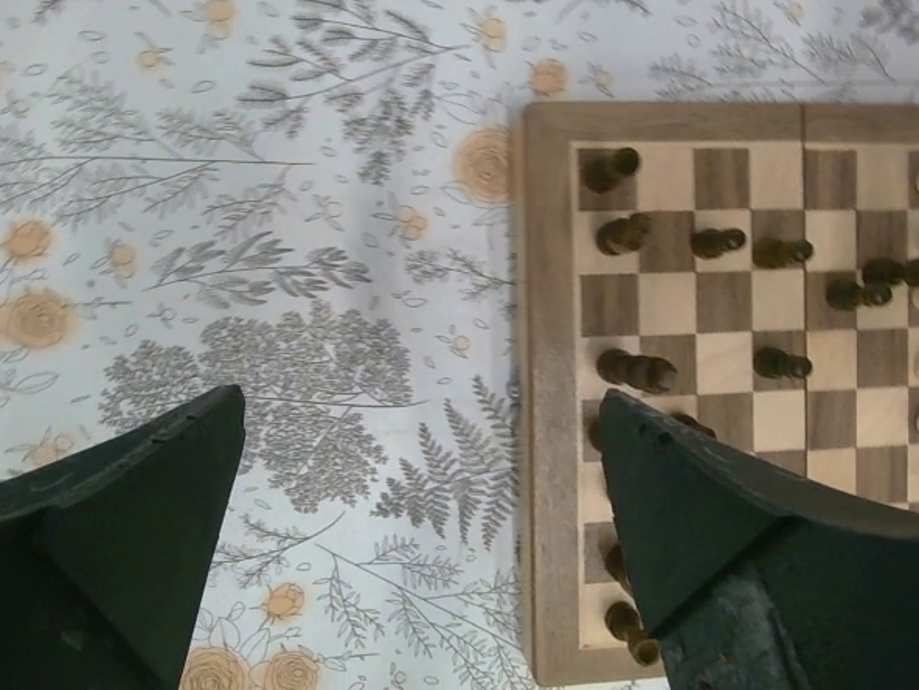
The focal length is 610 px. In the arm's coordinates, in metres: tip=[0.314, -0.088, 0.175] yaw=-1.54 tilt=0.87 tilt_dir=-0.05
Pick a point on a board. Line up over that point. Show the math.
Board: at (820, 173)
Where the gripper would land: (387, 361)
Offset right in the image ≈ 0.218 m
Offset up in the image ≈ 0.099 m
Image right, in the arm's axes = (cos(yaw), sin(yaw)) = (cos(-1.54), sin(-1.54)) = (0.031, -1.000)
Image up, in the arm's axes = (-sin(yaw), cos(yaw)) = (1.000, 0.031)
Move = offset right × image right + offset up × image up = 0.218 × (0.031, -1.000) + 0.099 × (1.000, 0.031) = (0.106, -0.215) m
New position = tip + move = (0.314, -0.088) + (0.106, -0.215) = (0.420, -0.303) m
Length of the move = √(0.106² + (-0.215)²) = 0.240 m
Lined up to begin with (within 0.02 m)? 0.240 ≥ 0.02, so no
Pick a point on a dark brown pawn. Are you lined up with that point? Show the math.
Dark brown pawn: at (603, 173)
Where the gripper would land: (387, 361)
Offset right in the image ≈ 0.099 m
Offset up in the image ≈ 0.091 m
Image right, in the arm's axes = (cos(yaw), sin(yaw)) = (cos(-1.54), sin(-1.54)) = (0.031, -1.000)
Image up, in the arm's axes = (-sin(yaw), cos(yaw)) = (1.000, 0.031)
Move = offset right × image right + offset up × image up = 0.099 × (0.031, -1.000) + 0.091 × (1.000, 0.031) = (0.094, -0.096) m
New position = tip + move = (0.314, -0.088) + (0.094, -0.096) = (0.408, -0.184) m
Length of the move = √(0.094² + (-0.096)²) = 0.134 m
Lined up (within 0.02 m)? 0.134 ≥ 0.02, so no
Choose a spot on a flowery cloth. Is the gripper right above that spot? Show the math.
Flowery cloth: at (216, 162)
Where the gripper would land: (387, 361)
Offset right in the image ≈ -0.087 m
Offset up in the image ≈ 0.100 m
Image right, in the arm's axes = (cos(yaw), sin(yaw)) = (cos(-1.54), sin(-1.54)) = (0.031, -1.000)
Image up, in the arm's axes = (-sin(yaw), cos(yaw)) = (1.000, 0.031)
Move = offset right × image right + offset up × image up = -0.087 × (0.031, -1.000) + 0.100 × (1.000, 0.031) = (0.097, 0.090) m
New position = tip + move = (0.314, -0.088) + (0.097, 0.090) = (0.411, 0.002) m
Length of the move = √(0.097² + 0.090²) = 0.132 m
Lined up (within 0.02 m)? 0.132 ≥ 0.02, so no
